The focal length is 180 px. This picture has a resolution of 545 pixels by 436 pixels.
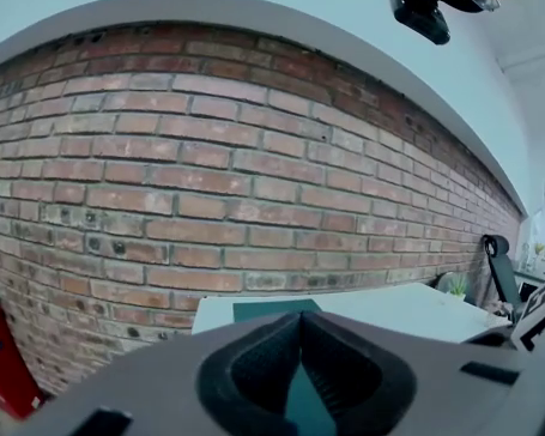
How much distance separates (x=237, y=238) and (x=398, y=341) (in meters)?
0.388

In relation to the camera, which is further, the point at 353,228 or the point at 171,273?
the point at 353,228

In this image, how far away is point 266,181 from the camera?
0.424 meters

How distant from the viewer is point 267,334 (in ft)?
0.257

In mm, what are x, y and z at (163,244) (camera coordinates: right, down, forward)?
(-250, 59, 387)

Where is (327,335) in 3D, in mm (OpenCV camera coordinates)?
(26, 59, 77)

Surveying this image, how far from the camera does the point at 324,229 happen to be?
463mm

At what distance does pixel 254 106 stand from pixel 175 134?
19.4 cm

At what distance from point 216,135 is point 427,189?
28.98 inches

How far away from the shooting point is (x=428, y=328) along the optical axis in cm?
28.4

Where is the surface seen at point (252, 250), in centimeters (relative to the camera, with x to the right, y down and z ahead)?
(-4.9, 7.8, 43.0)

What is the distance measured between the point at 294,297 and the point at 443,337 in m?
0.379

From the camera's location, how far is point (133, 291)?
1.237ft

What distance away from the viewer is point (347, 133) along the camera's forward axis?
45.7 cm

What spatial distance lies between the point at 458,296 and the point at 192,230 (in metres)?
0.786

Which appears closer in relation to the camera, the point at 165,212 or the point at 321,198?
the point at 165,212

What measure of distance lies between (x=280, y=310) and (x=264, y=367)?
8.49 inches

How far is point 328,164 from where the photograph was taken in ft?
1.484

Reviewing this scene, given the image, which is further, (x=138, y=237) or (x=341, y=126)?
(x=341, y=126)

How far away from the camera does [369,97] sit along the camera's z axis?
461 millimetres

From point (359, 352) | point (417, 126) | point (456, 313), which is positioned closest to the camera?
point (359, 352)

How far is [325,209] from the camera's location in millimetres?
460

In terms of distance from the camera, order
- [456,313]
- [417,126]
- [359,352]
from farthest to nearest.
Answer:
[417,126] → [456,313] → [359,352]
